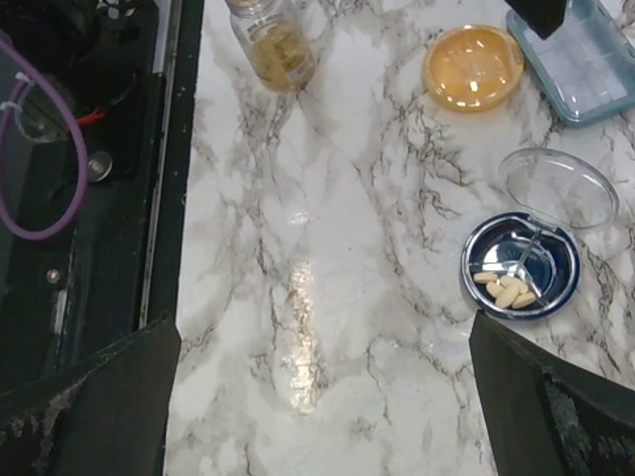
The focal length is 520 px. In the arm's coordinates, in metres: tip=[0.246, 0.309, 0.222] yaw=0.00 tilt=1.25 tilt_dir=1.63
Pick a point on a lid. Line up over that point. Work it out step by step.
Lid: at (473, 67)
Spot straight below the gripper: (390, 407)
Error right in the image ≈ 0.077 m
Error up in the image ≈ 0.250 m
Image right, in the arm's axes = (cos(yaw), sin(yaw)) = (cos(0.00), sin(0.00)) = (1.000, 0.000)
Image up, in the arm's axes = (-sin(yaw), cos(yaw)) = (0.000, 1.000)
Move = error right · image right + error up · image up = 0.077 · (1.000, 0.000) + 0.250 · (0.000, 1.000) = (0.077, 0.250) m
New position = tip + move = (0.246, 0.309) + (0.077, 0.250) = (0.323, 0.559) m
Length of the move = √(0.077² + 0.250²) = 0.262 m
Lined up to begin with (within 0.02 m)? 0.262 ≥ 0.02, so no
